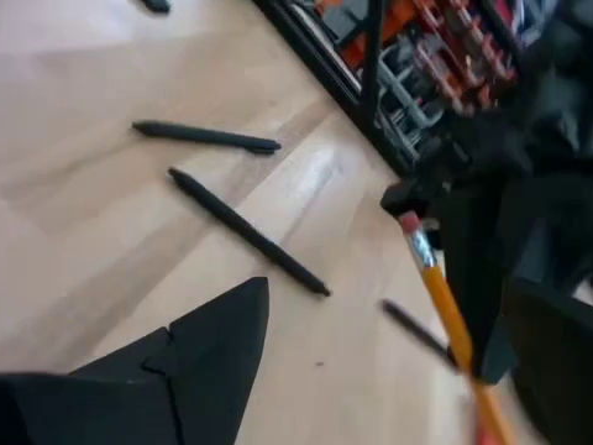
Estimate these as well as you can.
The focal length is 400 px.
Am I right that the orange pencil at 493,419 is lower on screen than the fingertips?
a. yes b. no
a.
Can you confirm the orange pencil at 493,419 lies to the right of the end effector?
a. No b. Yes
b.
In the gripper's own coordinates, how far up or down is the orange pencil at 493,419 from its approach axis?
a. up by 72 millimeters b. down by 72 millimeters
b.
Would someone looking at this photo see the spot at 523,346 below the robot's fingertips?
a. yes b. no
a.
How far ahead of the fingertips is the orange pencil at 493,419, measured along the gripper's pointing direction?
25 millimeters.
